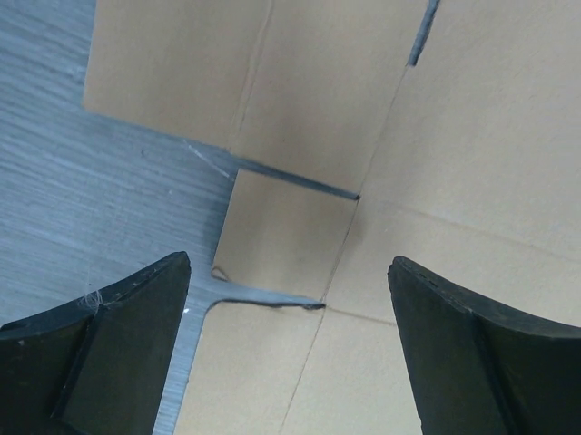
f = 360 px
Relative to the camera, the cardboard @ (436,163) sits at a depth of 167 millimeters.
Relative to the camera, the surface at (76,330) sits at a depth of 74 millimeters.
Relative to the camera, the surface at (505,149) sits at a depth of 167 millimeters.
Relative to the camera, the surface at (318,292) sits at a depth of 181 millimeters.
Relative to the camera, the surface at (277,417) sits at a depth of 202 millimeters.
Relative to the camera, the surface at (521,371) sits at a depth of 63 millimeters.
